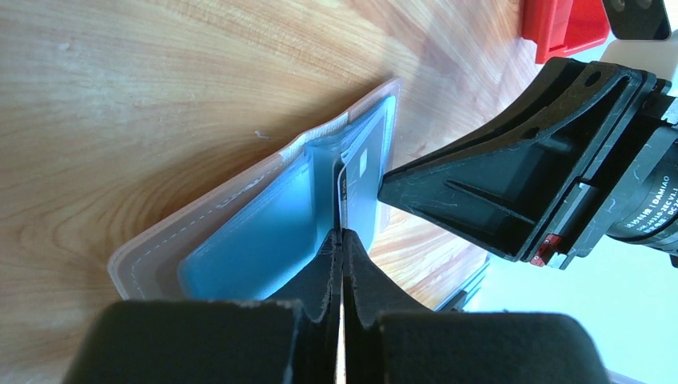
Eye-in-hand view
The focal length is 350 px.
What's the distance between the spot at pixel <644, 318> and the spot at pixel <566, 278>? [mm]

127 mm

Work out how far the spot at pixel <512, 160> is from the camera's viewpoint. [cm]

16.7 cm

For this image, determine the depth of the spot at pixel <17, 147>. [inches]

2.9 in

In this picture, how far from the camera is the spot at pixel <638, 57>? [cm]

16.6 cm

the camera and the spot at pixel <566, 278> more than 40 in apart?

no

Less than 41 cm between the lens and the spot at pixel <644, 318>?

no

